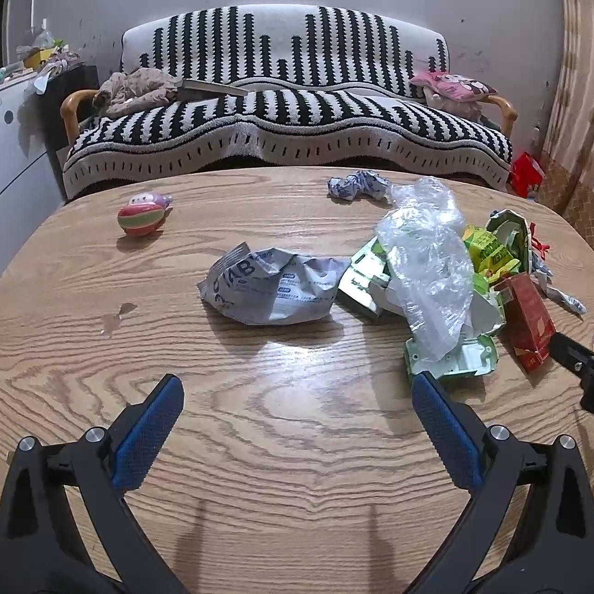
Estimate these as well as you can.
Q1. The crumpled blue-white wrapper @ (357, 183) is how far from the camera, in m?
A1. 0.36m

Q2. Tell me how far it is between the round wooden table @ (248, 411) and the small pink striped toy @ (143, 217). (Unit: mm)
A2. 243mm

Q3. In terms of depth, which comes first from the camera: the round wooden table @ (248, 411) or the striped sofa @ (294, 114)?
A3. the round wooden table

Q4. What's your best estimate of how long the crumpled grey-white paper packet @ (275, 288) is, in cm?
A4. 10cm

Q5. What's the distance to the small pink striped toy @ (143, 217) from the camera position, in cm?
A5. 28cm

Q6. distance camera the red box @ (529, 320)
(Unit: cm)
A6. 19cm

